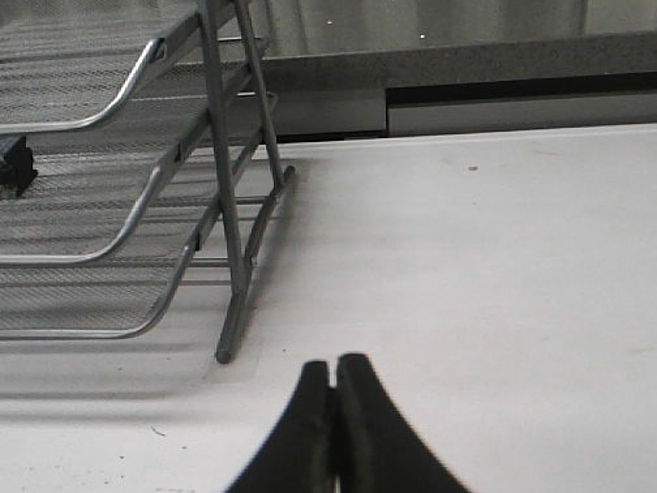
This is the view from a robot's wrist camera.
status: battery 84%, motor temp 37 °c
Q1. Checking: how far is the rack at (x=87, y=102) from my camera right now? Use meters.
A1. Its depth is about 0.342 m.

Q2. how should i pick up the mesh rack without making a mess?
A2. hold it by its sturdy metal frame and keep it level so nothing slides off the shelves.

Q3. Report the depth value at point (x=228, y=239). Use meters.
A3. Approximately 0.430 m.

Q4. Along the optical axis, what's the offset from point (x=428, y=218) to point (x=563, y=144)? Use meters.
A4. The gap is 0.104 m.

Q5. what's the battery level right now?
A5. the battery is at 84%.

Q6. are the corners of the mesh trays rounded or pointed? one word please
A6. rounded

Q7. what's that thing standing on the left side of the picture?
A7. a metal mesh tiered rack

